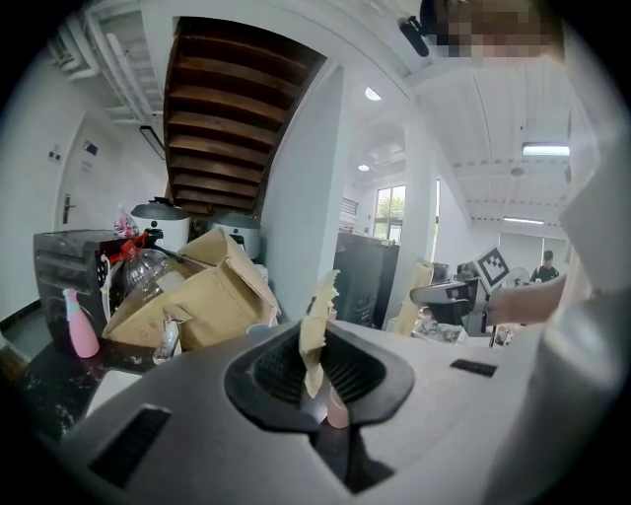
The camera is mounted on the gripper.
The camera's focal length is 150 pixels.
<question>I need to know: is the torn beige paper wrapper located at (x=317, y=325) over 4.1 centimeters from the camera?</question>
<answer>yes</answer>
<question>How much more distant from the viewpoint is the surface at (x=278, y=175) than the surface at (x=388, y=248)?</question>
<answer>The gap is 54 centimeters.</answer>
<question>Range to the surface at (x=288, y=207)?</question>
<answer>Roughly 134 centimeters.</answer>
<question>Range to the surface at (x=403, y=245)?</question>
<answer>124 centimeters or so.</answer>
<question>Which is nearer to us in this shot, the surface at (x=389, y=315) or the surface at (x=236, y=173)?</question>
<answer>Closer: the surface at (x=389, y=315)</answer>
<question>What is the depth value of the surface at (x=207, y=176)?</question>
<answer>Close to 161 centimeters.</answer>
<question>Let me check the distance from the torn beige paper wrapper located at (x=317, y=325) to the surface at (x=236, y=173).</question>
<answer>About 210 centimeters apart.</answer>
